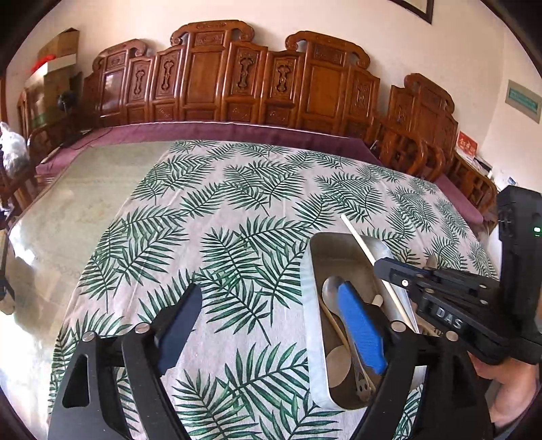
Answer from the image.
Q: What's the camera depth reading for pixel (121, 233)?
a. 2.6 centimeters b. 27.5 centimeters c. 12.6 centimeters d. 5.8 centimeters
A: b. 27.5 centimeters
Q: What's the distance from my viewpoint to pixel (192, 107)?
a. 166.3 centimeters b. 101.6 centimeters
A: b. 101.6 centimeters
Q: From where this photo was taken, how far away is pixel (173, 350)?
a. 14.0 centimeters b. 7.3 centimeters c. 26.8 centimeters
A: b. 7.3 centimeters
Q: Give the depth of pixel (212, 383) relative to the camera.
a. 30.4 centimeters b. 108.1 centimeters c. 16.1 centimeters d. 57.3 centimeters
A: c. 16.1 centimeters
